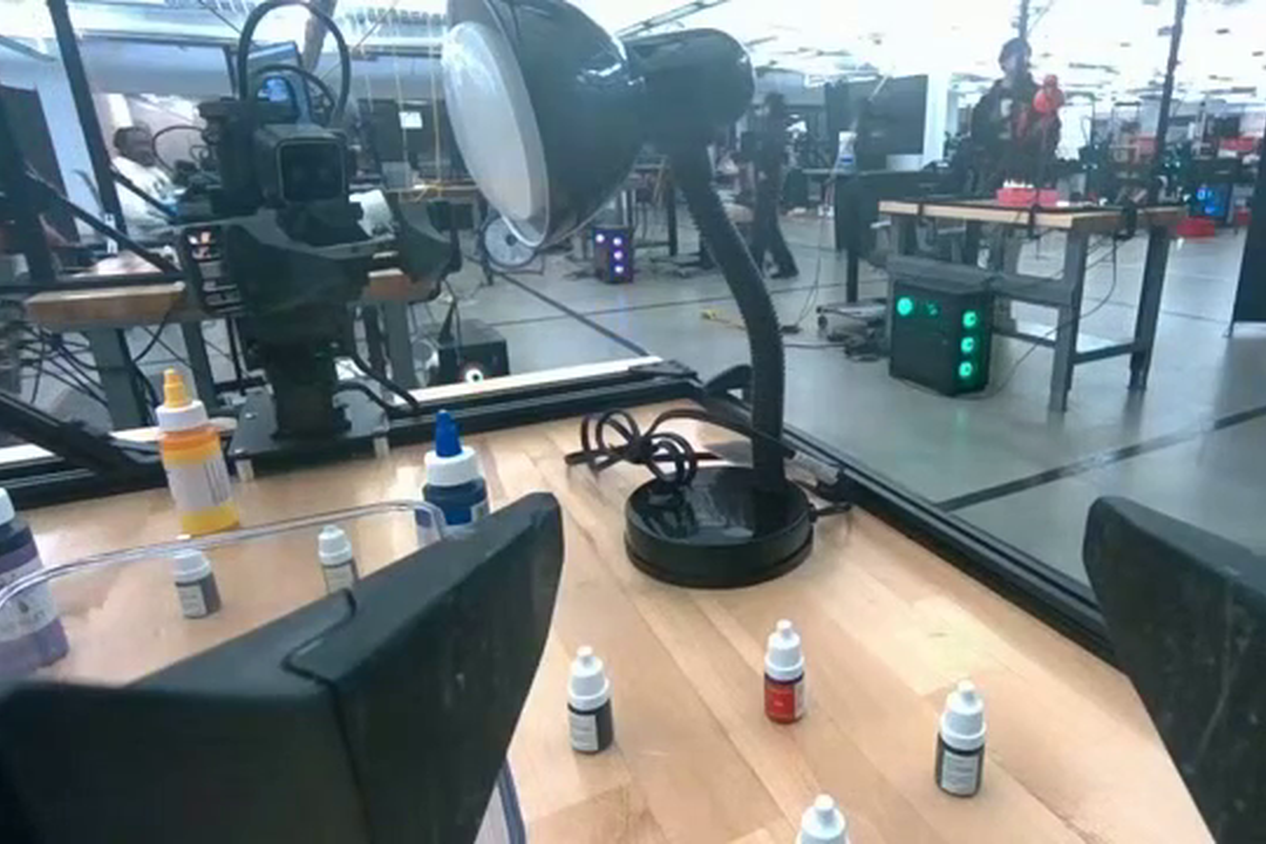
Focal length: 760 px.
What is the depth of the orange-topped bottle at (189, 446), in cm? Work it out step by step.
True size ≈ 11.8 cm
Edge pixels: (170, 369), (211, 530)
Size in pixels = √((211 − 170)² + (530 − 369)²) = 166 px
Depth = focal length × true size / size in pixels = 760 × 11.8 / 166 = 54.0 cm
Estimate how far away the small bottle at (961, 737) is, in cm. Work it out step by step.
True size ≈ 4.6 cm
Edge pixels: (956, 796), (967, 681)
Size in pixels = √((967 − 956)² + (796 − 681)²) = 116 px
Depth = focal length × true size / size in pixels = 760 × 4.6 / 116 = 30.1 cm
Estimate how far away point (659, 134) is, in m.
0.410
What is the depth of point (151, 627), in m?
0.427
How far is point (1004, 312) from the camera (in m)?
3.630
